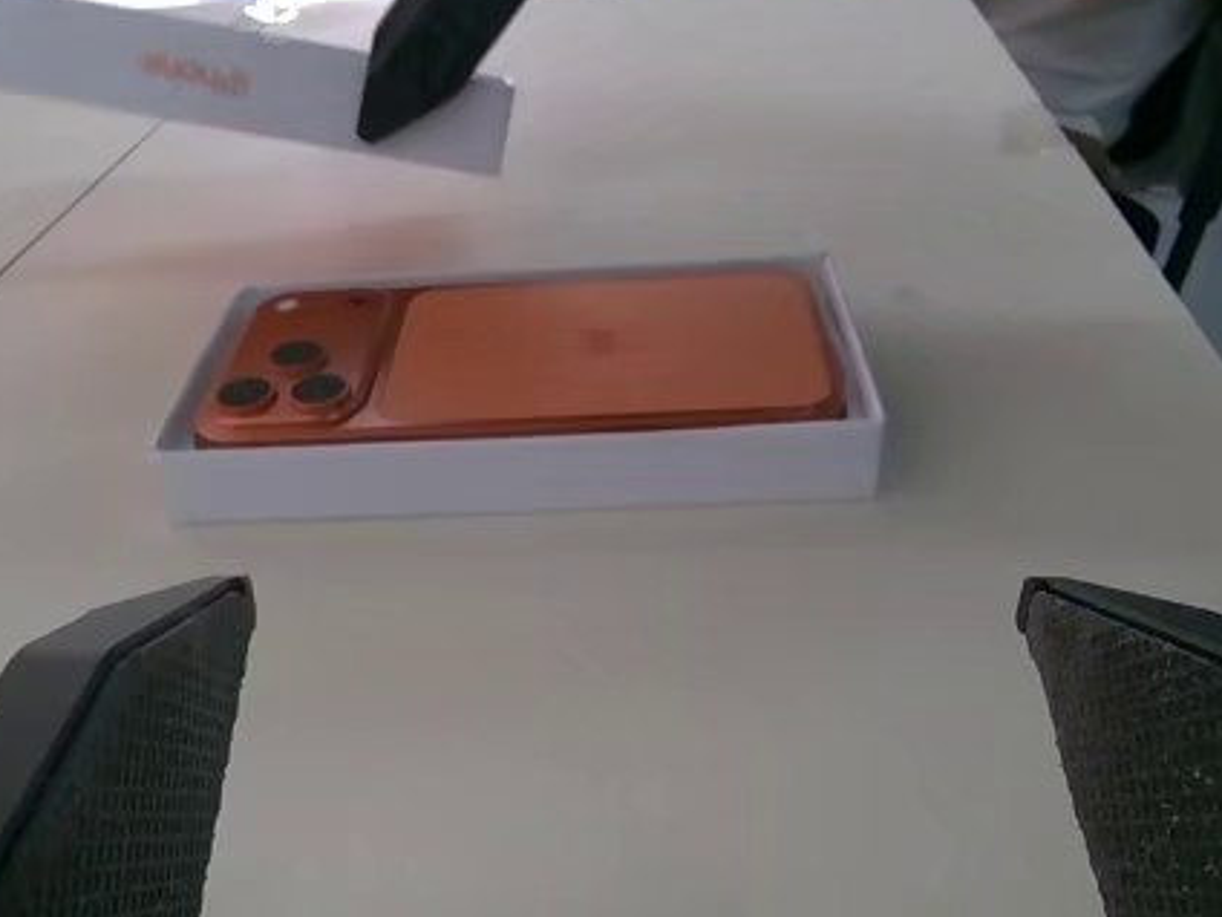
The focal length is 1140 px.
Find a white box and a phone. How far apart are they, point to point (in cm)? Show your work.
White box: pixel (825, 459), depth ≈ 26.7 cm
Phone: pixel (678, 350), depth ≈ 29.0 cm
Gap in the image plane ≈ 4.3 cm
Depth gap = 29.0 - 26.7 = 2.3 cm
Distance = sqrt(gap in the image plane^2 + depth gap^2) = sqrt(4.3^2 + 2.3^2) = 4.9 cm
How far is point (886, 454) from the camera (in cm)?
29.0
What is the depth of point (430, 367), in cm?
29.3
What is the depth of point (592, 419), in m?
0.27
